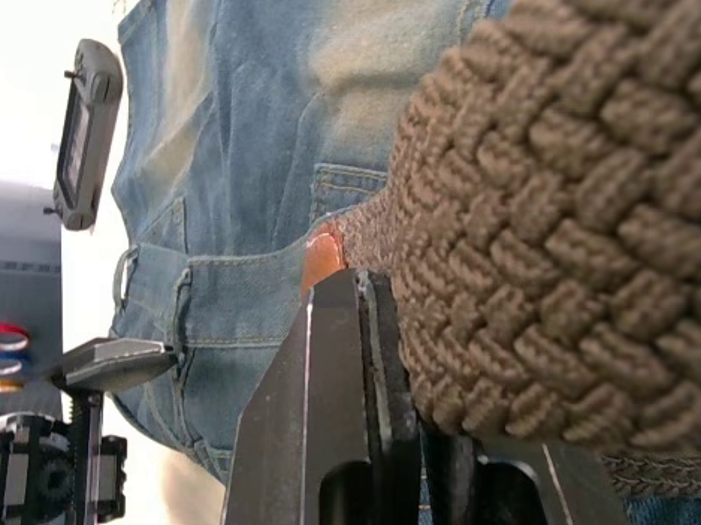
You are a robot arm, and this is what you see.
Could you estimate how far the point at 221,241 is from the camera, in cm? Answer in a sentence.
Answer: The distance between the lens and the point at 221,241 is 32.3 centimeters.
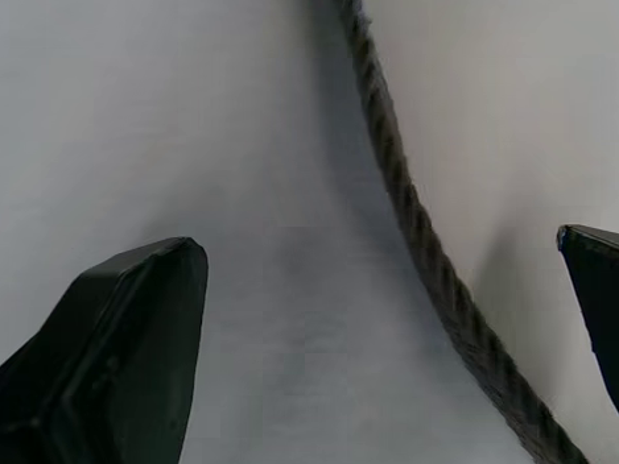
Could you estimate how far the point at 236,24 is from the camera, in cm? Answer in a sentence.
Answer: The distance between the lens and the point at 236,24 is 11.4 centimeters.
